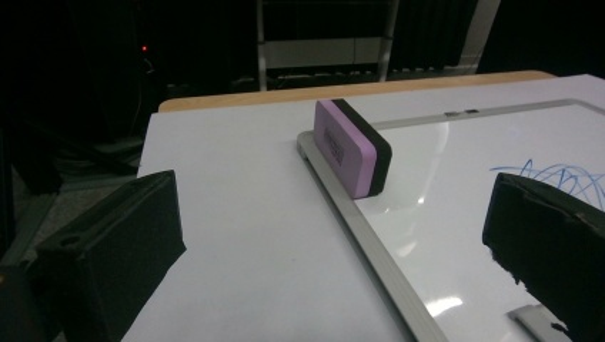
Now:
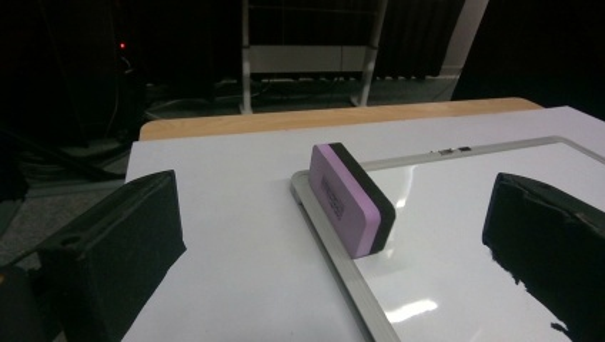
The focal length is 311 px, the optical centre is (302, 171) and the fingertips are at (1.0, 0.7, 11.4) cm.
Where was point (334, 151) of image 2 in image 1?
[336, 105]
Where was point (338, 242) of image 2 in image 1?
[340, 186]
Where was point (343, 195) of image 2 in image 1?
[342, 139]
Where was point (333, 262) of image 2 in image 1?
[333, 202]
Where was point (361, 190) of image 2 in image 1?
[359, 132]
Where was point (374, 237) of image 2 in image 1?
[372, 174]
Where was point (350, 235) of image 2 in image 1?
[350, 177]
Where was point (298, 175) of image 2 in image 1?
[304, 135]
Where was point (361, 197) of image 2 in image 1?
[358, 137]
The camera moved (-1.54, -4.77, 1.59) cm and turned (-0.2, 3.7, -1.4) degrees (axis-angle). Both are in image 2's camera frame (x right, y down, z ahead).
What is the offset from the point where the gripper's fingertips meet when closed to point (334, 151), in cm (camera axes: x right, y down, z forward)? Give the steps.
In image 1: (336, 105)
Lens distortion: small
Corrected for the turn = (336, 105) rotated by (0.2, -3.7, 1.4) degrees = (317, 105)
Parallax in y = 105 - 151 = -46 px
Pixels from centre = 105 - 171 = -66 px
Depth = (focal length · move down - pixels from centre · move ahead) / parallax = (311 · (-4.77) - (-66) · 1.59) / (-46) = (-1483.47 - (-104.94)) / (-46) = -1378.53 / (-46) = 30.0 cm
Right of the camera = (x - centre x) · depth / focal length = (334 - 302) · 30.0 / 311 = 3.1 cm
Down from the camera = (y - centre y) · depth / focal length = (151 - 171) · 30.0 / 311 = -1.9 cm
From the fingertips = (right, down, depth) - fingertips = (3.1, -1.9, 30.0) - (1.0, 0.7, 11.4) = (2.1, -2.6, 18.6) cm
Between the fingers? no
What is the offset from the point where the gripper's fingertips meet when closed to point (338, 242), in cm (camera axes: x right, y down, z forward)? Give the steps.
In image 1: (340, 186)
Lens distortion: small
Corrected for the turn = (340, 186) rotated by (0.2, -3.7, 1.4) degrees = (319, 186)
Parallax in y = 186 - 242 = -56 px
Pixels from centre = 186 - 171 = 15 px
Depth = (focal length · move down - pixels from centre · move ahead) / parallax = (311 · (-4.77) - 15 · 1.59) / (-56) = (-1483.47 - 23.85) / (-56) = -1507.32 / (-56) = 26.9 cm
Right of the camera = (x - centre x) · depth / focal length = (338 - 302) · 26.9 / 311 = 3.1 cm
Down from the camera = (y - centre y) · depth / focal length = (242 - 171) · 26.9 / 311 = 6.1 cm
From the fingertips = (right, down, depth) - fingertips = (3.1, 6.1, 26.9) - (1.0, 0.7, 11.4) = (2.1, 5.4, 15.5) cm
Between the fingers? no
